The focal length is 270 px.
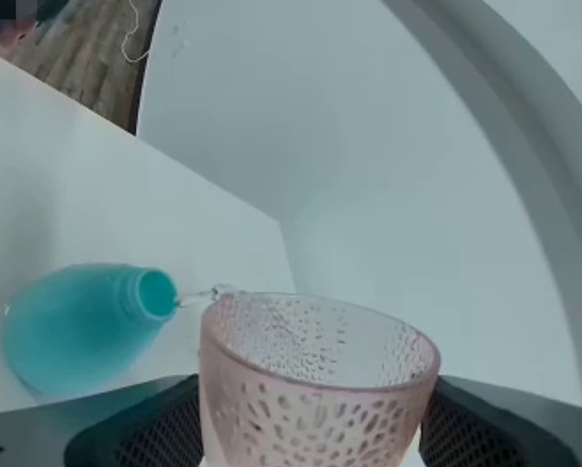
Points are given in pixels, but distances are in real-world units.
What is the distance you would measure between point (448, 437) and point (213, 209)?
1.412 feet

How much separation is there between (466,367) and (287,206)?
0.61 meters

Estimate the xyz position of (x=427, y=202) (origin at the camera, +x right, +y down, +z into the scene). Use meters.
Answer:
(0.327, -0.078, 0.592)

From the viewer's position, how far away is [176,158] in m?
1.05

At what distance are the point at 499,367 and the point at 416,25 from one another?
1062 millimetres

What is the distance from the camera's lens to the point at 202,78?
115.4cm

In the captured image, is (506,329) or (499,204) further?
(499,204)

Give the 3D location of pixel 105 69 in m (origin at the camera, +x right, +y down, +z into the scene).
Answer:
(-1.105, -0.968, 1.286)

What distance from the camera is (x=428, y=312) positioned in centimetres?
52.6

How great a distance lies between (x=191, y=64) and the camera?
4.081ft

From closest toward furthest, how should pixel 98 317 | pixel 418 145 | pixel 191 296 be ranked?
pixel 98 317 → pixel 191 296 → pixel 418 145

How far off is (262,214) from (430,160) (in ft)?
1.45

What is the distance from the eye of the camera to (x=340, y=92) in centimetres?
78.9

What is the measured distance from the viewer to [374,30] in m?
0.81

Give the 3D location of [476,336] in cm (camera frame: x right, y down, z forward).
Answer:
(39.6, 22.0, 46.7)

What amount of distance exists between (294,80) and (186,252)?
80.0 centimetres

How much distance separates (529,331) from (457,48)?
0.83m

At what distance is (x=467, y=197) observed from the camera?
1.807 feet

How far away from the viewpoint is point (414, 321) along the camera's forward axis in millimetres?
535

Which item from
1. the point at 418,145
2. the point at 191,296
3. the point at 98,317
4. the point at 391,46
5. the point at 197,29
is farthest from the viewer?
the point at 197,29

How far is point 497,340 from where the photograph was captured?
17.47 inches

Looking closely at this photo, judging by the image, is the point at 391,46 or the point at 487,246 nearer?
the point at 487,246
